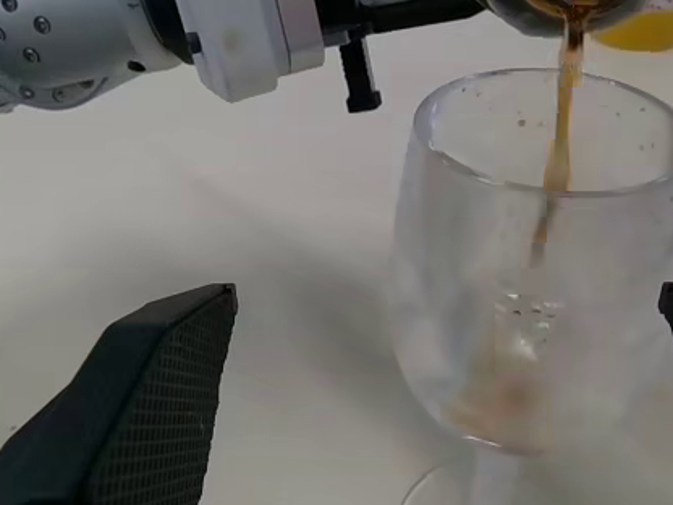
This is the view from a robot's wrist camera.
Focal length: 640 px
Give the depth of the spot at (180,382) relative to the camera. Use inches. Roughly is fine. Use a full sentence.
From where the picture was taken, the spot at (180,382) is about 3 inches away.
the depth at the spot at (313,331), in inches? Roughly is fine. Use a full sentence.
From the viewpoint of this photo, the spot at (313,331) is 13 inches away.
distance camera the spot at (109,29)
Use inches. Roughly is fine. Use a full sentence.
From the look of it, the spot at (109,29) is 8 inches from the camera.
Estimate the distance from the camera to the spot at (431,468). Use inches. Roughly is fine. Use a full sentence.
Seen from the camera, the spot at (431,468) lies at a depth of 11 inches.
